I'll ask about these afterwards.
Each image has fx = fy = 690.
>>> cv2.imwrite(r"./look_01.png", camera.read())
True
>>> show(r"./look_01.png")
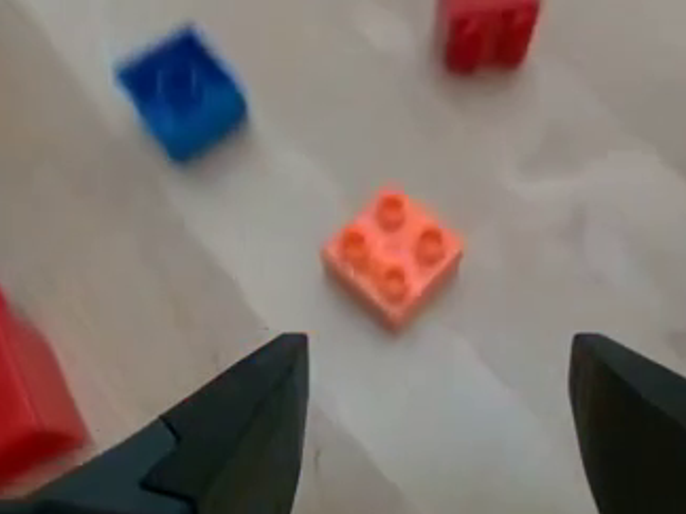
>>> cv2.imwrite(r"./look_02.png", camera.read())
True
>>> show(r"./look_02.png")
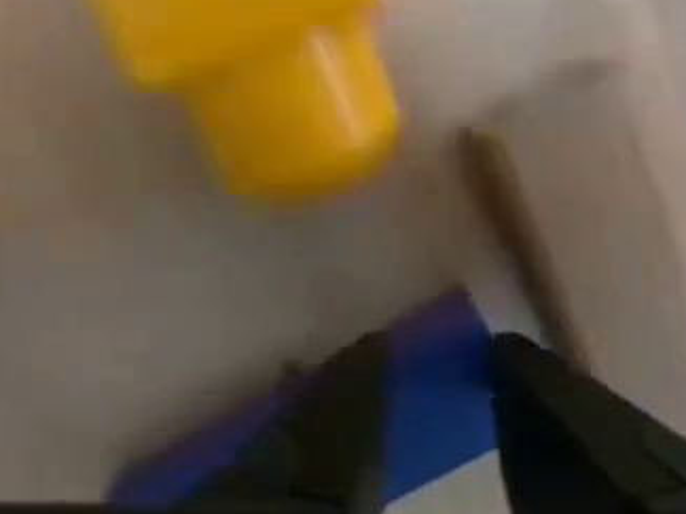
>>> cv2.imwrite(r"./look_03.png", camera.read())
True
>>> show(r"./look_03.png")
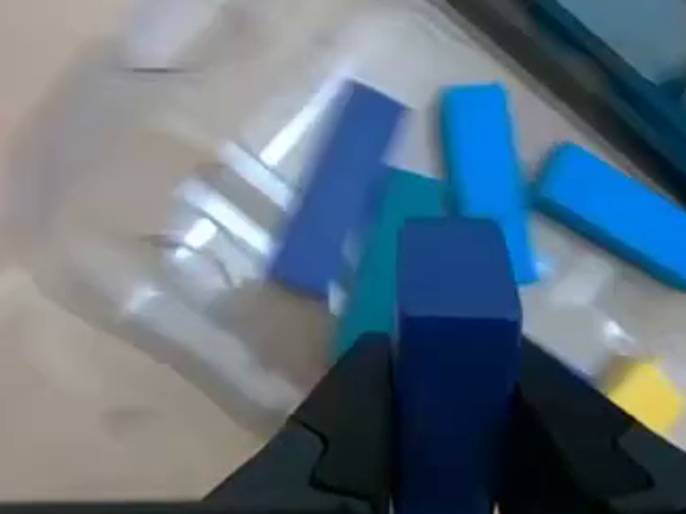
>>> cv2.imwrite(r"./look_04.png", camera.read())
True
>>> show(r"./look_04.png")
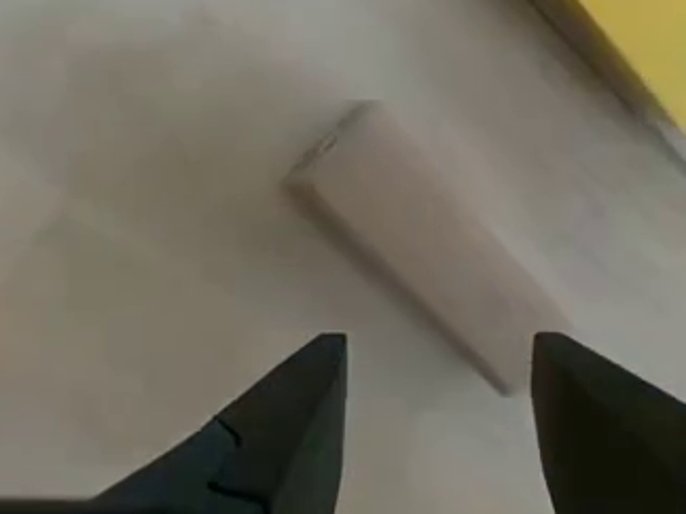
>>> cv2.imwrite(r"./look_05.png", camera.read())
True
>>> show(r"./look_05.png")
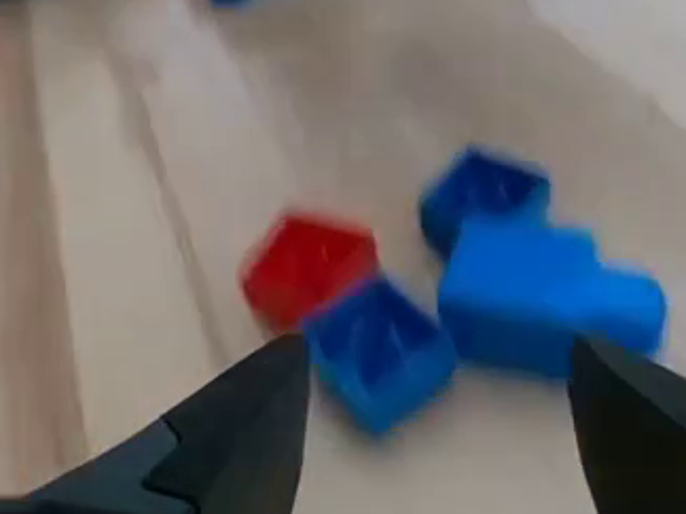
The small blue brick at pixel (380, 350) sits 188 millimeters from the camera.
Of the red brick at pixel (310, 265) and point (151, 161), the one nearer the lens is the red brick at pixel (310, 265).
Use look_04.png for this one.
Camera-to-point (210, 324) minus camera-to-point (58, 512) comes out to 125 millimeters.
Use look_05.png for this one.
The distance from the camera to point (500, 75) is 299 millimeters.
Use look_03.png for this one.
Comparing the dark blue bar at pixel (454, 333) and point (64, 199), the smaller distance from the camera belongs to the dark blue bar at pixel (454, 333).
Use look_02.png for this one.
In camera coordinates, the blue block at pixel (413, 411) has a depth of 109 millimeters.
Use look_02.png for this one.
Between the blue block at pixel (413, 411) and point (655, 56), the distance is 70 millimeters.
